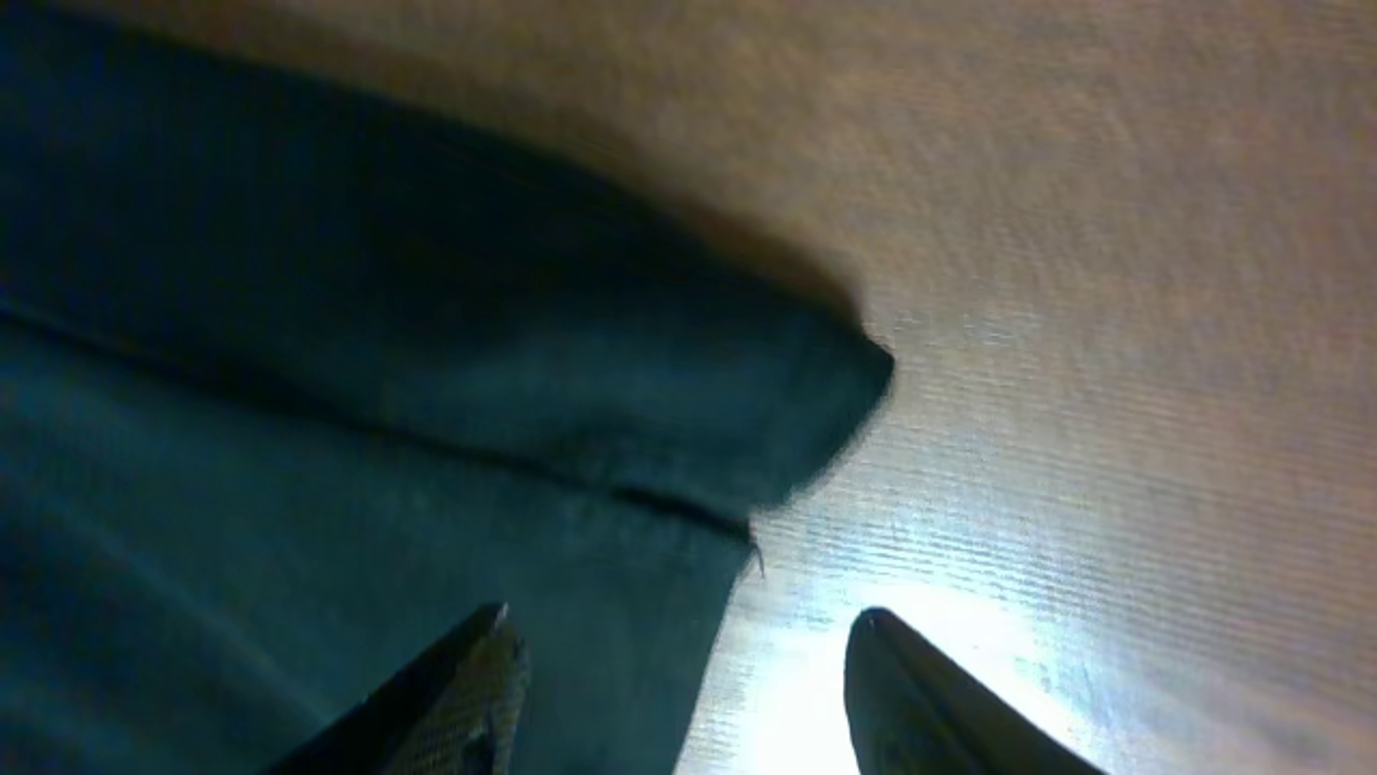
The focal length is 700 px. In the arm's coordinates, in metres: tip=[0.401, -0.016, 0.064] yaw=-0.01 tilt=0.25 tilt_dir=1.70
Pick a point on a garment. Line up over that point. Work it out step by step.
Garment: at (403, 395)
Going straight down, the gripper lands at: (694, 475)
Offset right in the image: about -0.071 m
Offset up in the image: about 0.018 m
Image right, in the arm's axes = (cos(yaw), sin(yaw)) = (cos(-0.01), sin(-0.01)) = (1.000, -0.010)
Image up, in the arm's axes = (-sin(yaw), cos(yaw)) = (0.010, 1.000)
Move = offset right * image right + offset up * image up = -0.071 * (1.000, -0.010) + 0.018 * (0.010, 1.000) = (-0.071, 0.019) m
New position = tip + move = (0.401, -0.016) + (-0.071, 0.019) = (0.330, 0.003) m
Distance to move = sqrt((-0.071)^2 + 0.019^2) = 0.073 m
Lined up before the move (within 0.02 m)? 0.073 >= 0.02, so no
